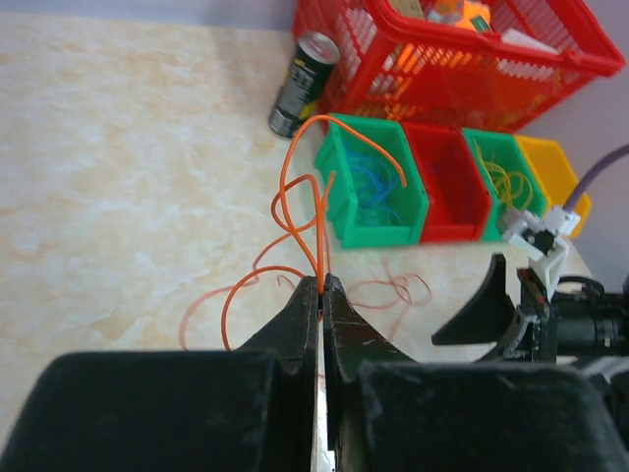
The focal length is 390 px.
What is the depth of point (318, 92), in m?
0.512
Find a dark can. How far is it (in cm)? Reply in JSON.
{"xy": [317, 54], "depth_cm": 46.9}
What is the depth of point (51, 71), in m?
0.493
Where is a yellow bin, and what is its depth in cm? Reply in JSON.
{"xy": [548, 164], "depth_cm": 72.6}
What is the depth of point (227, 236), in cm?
48.0
